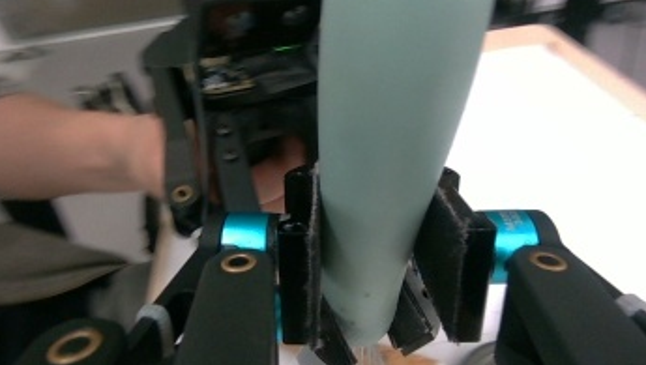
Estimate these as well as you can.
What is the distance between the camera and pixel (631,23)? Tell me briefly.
6.7 feet from the camera.

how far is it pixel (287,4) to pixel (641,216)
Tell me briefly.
Close to 1.2 feet.

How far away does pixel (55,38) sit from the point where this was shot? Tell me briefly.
Estimated at 8.1 feet.

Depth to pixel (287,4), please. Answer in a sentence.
Its depth is about 0.4 feet.

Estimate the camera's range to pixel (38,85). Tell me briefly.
Around 6.9 feet.

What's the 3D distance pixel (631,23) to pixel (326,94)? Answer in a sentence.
I'd say 8.7 feet.

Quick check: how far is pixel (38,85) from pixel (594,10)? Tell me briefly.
Somewhere around 8.1 feet.

